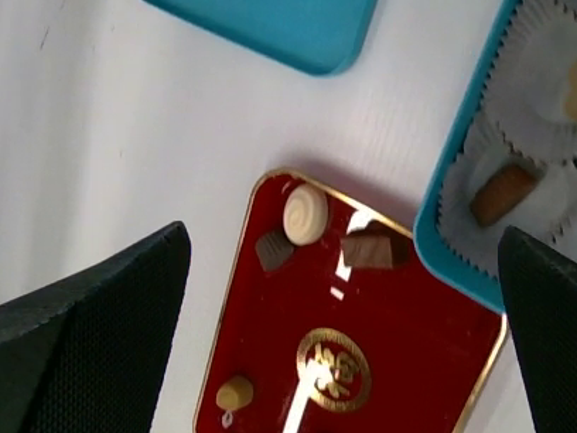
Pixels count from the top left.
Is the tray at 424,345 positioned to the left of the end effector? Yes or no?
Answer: no
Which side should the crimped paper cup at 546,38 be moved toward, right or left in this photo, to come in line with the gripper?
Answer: left
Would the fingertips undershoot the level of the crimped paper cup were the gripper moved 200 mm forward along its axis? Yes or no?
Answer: no
